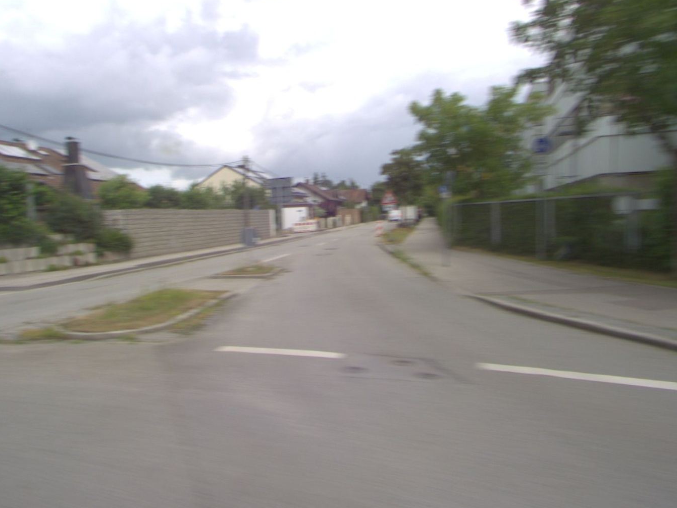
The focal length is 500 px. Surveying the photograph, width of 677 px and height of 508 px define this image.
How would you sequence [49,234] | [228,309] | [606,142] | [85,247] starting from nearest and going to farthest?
[228,309] → [49,234] → [85,247] → [606,142]

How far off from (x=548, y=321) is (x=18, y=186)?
1715cm

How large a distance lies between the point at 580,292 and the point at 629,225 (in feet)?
11.7

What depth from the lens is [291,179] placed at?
41749 mm

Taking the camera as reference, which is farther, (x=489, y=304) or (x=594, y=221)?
(x=594, y=221)

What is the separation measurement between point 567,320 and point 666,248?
522cm

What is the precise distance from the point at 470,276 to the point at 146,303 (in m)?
7.87

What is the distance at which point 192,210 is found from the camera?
26.0 meters

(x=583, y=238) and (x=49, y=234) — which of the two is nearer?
(x=583, y=238)

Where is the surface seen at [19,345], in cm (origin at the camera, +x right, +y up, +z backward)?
(-443, -122, -650)

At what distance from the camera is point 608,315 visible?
7.34 metres

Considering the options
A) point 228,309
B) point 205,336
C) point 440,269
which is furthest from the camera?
point 440,269

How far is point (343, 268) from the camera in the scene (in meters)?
16.0

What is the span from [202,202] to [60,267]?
41.5ft

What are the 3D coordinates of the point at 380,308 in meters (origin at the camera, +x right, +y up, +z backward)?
(0.73, -0.92, -8.85)

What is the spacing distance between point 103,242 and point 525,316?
16.6 m

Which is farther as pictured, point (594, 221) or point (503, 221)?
point (503, 221)

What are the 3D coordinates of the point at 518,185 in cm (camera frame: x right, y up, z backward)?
(625, 232, -1807)

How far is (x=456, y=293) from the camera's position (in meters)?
10.7

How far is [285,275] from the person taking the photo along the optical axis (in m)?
14.6

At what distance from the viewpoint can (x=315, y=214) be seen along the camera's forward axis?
60.4 meters

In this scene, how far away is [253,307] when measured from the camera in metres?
9.18

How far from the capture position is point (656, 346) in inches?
238
